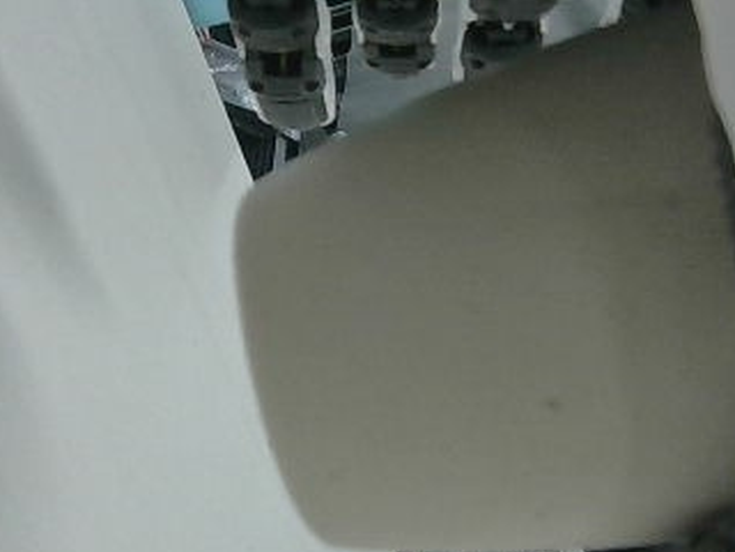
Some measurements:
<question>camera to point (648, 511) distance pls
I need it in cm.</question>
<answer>11.0 centimetres.</answer>
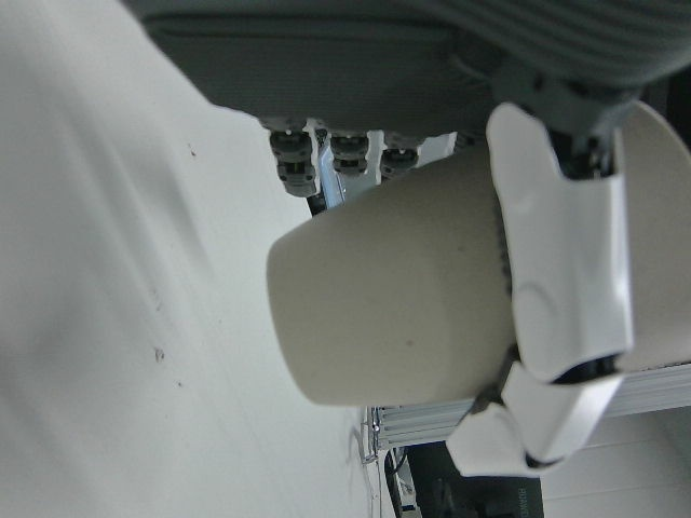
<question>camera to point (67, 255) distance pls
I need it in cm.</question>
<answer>18.5 centimetres.</answer>
